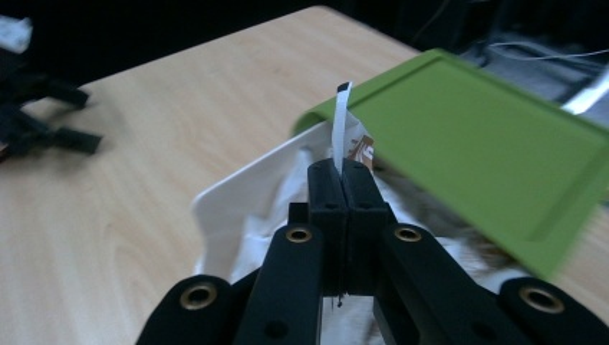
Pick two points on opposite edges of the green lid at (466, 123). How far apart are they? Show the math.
Real size ≈ 13.6 cm
Opposite edges: (393, 69), (590, 214)
Size in pixels = √((590 − 393)² + (214 − 69)²) = 245 px
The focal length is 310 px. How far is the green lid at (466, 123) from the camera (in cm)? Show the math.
Distance = focal length × real size / size in pixels = 310 × 13.6 / 245 = 17.2 cm
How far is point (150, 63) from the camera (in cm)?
46.6
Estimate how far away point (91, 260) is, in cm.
26.0
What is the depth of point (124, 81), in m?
0.43
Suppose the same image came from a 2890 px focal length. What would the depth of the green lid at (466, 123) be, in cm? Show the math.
Distance = focal length × real size / size in pixels = 2890 × 13.6 / 245 = 160.4 cm
